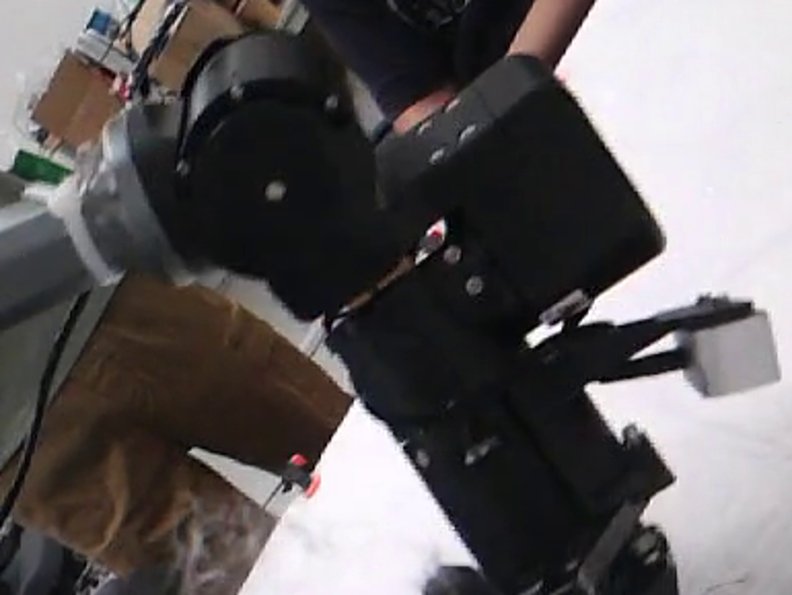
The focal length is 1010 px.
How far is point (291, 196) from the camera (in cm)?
26.4
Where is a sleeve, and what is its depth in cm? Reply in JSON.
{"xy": [377, 46], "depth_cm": 104.4}
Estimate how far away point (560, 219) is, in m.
0.262
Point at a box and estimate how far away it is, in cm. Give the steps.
Position in the image: (75, 108)
Opposite edges: (58, 138), (100, 70)
Size in pixels = sqrt((100 - 58)**2 + (138 - 70)**2) = 80 px
True size ~ 23.5 cm
Distance from the camera = focal length * true size / size in pixels = 1010 * 23.5 / 80 = 296.7 cm
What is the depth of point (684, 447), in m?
0.408
